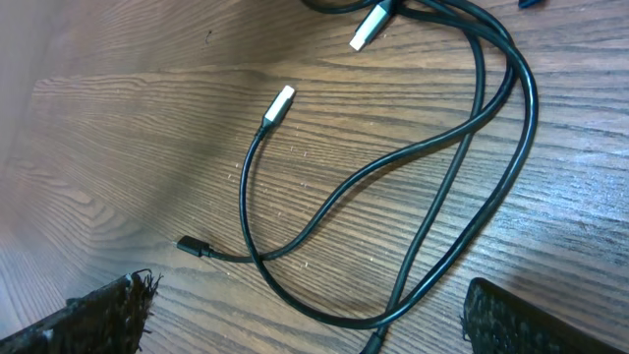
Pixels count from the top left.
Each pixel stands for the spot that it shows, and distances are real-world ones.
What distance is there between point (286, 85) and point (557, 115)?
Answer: Roughly 16.5 centimetres.
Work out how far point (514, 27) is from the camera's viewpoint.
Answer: Roughly 15.4 centimetres.
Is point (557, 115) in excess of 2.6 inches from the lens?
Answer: Yep.
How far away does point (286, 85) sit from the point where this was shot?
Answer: Roughly 23.6 centimetres.
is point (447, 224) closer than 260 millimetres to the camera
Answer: Yep.
